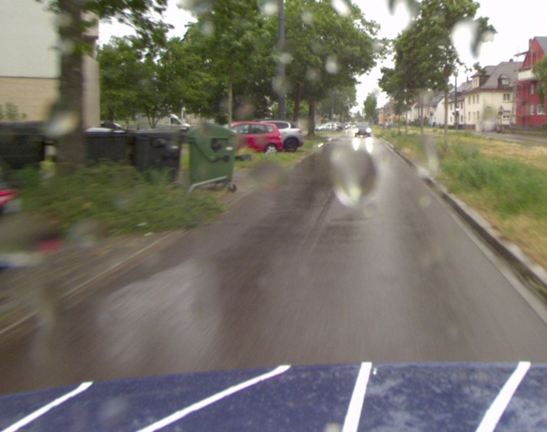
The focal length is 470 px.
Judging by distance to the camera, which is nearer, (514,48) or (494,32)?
(494,32)

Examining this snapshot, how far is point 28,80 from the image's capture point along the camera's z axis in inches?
825

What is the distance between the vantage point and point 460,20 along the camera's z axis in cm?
1382

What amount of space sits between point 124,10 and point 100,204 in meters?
3.35

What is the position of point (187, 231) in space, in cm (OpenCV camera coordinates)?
(-117, 19, 745)

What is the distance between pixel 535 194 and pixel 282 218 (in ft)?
14.3

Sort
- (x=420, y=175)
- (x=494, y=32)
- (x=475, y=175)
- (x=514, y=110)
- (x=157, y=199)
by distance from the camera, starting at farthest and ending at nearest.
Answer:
(x=514, y=110) → (x=494, y=32) → (x=420, y=175) → (x=475, y=175) → (x=157, y=199)

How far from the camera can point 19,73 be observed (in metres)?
20.8

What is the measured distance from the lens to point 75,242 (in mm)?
6760

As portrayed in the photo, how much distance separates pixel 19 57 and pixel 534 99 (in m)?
54.4

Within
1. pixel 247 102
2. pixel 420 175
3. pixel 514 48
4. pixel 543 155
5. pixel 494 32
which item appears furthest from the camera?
pixel 514 48

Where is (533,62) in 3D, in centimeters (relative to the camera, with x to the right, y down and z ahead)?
(3332, -1905, 5243)

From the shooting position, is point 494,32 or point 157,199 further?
point 494,32

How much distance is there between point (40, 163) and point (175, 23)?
4.05 m

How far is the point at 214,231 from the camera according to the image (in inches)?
309

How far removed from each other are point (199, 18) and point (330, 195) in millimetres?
5617

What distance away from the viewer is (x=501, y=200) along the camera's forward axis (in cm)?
694

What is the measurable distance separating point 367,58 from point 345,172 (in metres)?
17.3

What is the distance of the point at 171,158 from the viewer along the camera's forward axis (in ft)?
32.9

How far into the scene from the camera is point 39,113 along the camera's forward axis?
21320 millimetres

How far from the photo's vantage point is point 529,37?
174 ft

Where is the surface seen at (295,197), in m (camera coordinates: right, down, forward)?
(0.56, -0.40, 10.42)

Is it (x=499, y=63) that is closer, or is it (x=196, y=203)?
(x=196, y=203)
